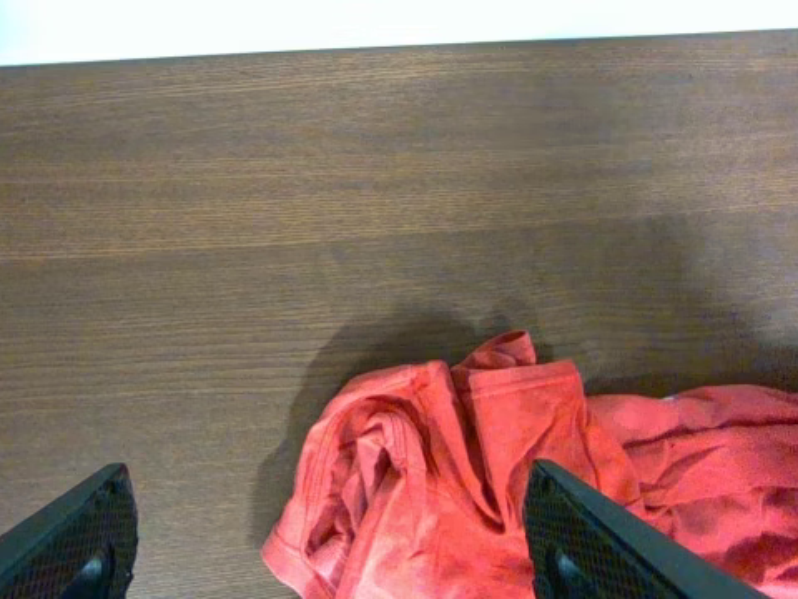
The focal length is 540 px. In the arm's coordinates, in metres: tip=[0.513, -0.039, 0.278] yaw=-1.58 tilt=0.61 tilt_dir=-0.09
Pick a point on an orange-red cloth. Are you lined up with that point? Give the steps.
Orange-red cloth: pixel (729, 463)
Spot straight below the gripper: (306, 409)
Offset right in the image ≈ 0.283 m
Offset up in the image ≈ -0.032 m
Image right, in the arm's axes = (cos(yaw), sin(yaw)) = (cos(-1.58), sin(-1.58)) = (-0.009, -1.000)
Image up, in the arm's axes = (-sin(yaw), cos(yaw)) = (1.000, -0.009)
Move = offset right × image right + offset up × image up = 0.283 × (-0.009, -1.000) + (-0.032) × (1.000, -0.009) = (-0.035, -0.283) m
New position = tip + move = (0.513, -0.039) + (-0.035, -0.283) = (0.478, -0.322) m
Distance to move = √((-0.035)² + (-0.283)²) = 0.285 m
Lined up (within 0.02 m)? 0.285 ≥ 0.02, so no
